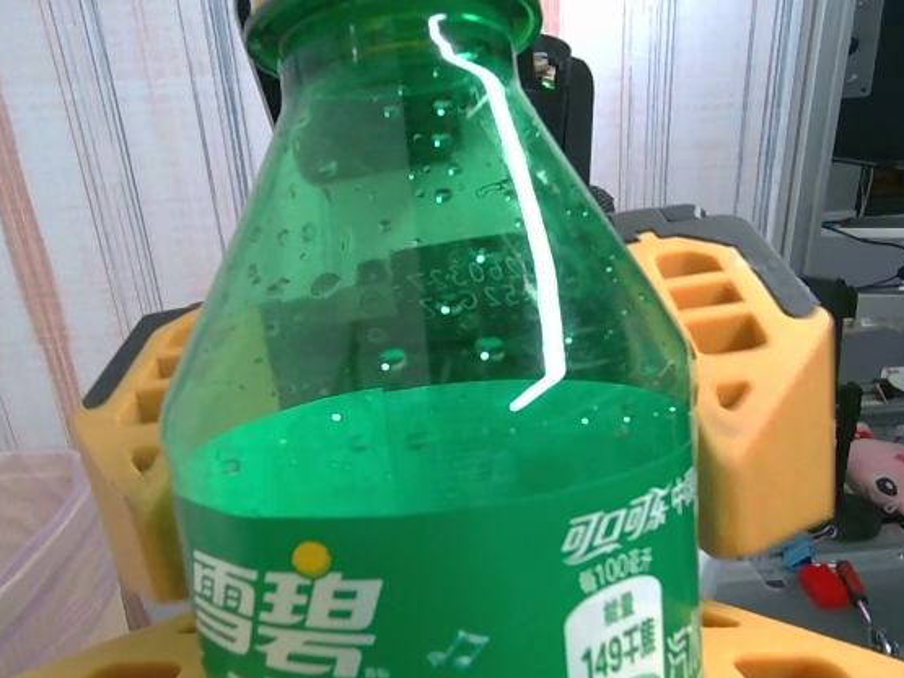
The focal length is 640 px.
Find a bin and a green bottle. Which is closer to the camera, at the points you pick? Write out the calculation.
Bin: pixel (26, 585), depth: about 34.5 cm
Green bottle: pixel (429, 424), depth: about 5.6 cm
Comparison: 5.6 < 34.5
Closer: green bottle
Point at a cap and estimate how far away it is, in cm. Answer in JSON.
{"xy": [266, 28], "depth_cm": 7.0}
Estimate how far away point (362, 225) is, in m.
0.062
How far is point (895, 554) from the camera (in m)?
0.765
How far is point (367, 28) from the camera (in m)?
0.066
